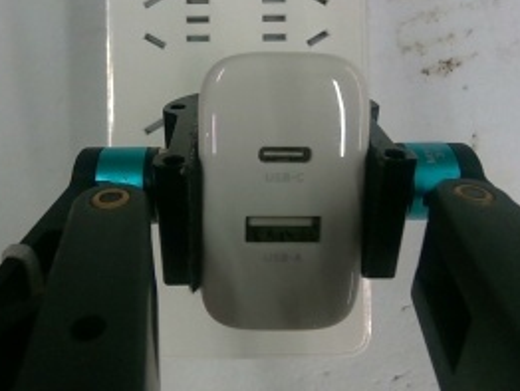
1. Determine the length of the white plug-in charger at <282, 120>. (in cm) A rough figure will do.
6cm
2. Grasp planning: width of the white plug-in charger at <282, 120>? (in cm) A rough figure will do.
3cm
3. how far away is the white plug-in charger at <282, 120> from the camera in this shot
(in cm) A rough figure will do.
9cm
